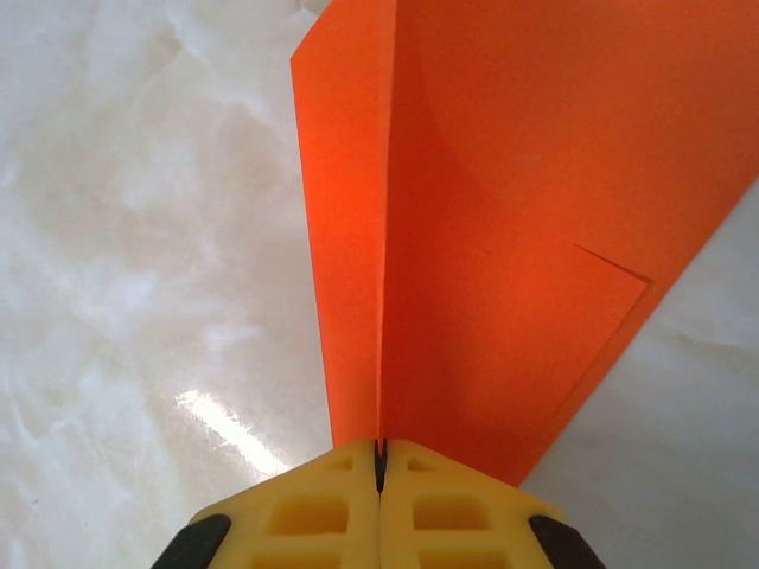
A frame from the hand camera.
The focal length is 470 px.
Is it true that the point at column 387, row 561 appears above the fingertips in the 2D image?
no
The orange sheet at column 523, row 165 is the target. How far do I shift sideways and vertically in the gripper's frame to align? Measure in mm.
29mm right; 54mm up
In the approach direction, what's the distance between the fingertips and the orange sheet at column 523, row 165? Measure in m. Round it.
about 0.03m
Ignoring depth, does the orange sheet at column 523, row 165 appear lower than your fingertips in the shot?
no
